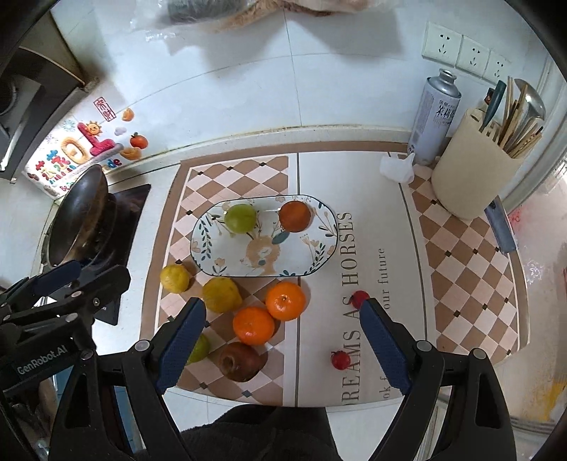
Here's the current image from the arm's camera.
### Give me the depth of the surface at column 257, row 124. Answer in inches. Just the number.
18.6

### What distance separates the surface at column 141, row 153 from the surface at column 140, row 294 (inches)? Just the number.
16.2

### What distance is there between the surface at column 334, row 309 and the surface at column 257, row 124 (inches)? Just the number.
17.3

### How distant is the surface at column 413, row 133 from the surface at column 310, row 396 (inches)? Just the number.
22.8

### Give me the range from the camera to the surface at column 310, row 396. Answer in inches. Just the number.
11.4

